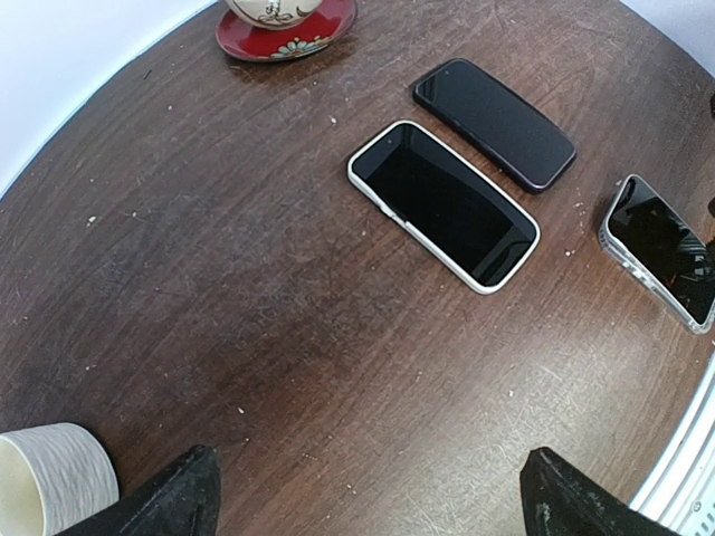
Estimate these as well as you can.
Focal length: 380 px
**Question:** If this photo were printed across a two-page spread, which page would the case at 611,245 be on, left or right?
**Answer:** right

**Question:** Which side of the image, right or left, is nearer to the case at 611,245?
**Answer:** right

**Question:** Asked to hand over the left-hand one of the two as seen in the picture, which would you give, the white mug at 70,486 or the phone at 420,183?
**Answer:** the white mug

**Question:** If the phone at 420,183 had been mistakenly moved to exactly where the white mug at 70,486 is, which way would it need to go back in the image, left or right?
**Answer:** right

